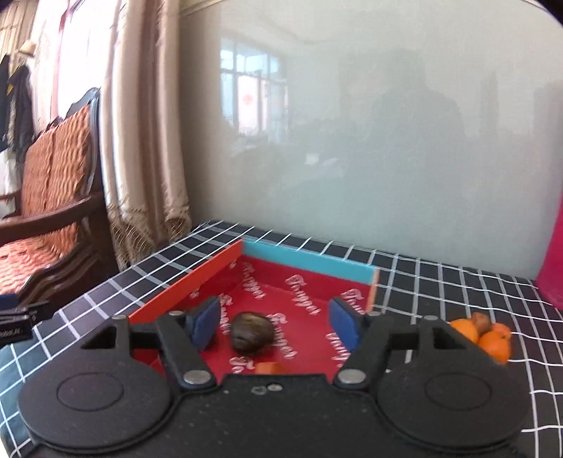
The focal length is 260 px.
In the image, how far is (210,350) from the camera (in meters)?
0.229

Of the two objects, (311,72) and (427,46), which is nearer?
(427,46)

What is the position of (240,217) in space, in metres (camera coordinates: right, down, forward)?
(-0.081, -0.049, 0.583)

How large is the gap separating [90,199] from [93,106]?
0.892 ft

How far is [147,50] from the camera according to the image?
422 millimetres

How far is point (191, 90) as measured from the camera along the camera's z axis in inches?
20.69

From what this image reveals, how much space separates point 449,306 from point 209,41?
682mm

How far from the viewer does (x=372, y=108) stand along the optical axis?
378 mm

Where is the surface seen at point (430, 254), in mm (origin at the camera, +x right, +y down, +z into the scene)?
(277, 27, 411)

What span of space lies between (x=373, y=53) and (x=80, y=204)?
0.715m

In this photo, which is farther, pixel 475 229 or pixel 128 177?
pixel 128 177

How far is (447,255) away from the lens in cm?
39.6

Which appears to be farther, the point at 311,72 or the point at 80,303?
the point at 311,72

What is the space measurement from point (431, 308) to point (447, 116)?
11.78 inches

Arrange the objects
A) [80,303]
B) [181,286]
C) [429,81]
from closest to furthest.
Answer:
[181,286] → [80,303] → [429,81]

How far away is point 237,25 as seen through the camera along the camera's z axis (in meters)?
0.416

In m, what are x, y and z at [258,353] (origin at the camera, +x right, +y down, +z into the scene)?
(-0.016, 0.106, 0.227)

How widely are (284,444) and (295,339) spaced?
219mm

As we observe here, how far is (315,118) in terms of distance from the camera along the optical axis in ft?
1.413

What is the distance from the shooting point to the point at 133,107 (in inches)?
17.78

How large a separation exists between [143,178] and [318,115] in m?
0.398

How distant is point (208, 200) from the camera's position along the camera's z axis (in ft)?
2.006

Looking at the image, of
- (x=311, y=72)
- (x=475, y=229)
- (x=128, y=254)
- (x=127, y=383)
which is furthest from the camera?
(x=128, y=254)
